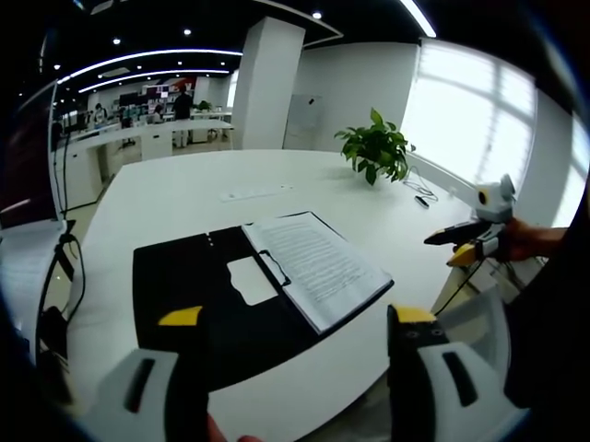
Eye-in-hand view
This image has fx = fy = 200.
Operator: Along the viewing direction, how far away is the surface at [311, 98], in cm? Just the number.
Robot: 294.5
Operator: How far is the surface at [252, 161] from me, looking through this camera, in cm? Just the number.
Robot: 92.4
Operator: How far is the surface at [139, 217] beyond the surface at [276, 387] as seen from the camera, in cm? Just the number.
Robot: 22.2
Operator: Report the point-to-point distance between the surface at [276, 387] and the surface at [311, 98]. Use cm. Just the number.
Robot: 367.0
Operator: I want to know how far the surface at [225, 154] is from the camera. Use cm. Just the number.
Robot: 97.9
Operator: I'd like to know the distance between the surface at [431, 177] and the surface at [252, 161]. Use cm. Just the number.
Robot: 213.4
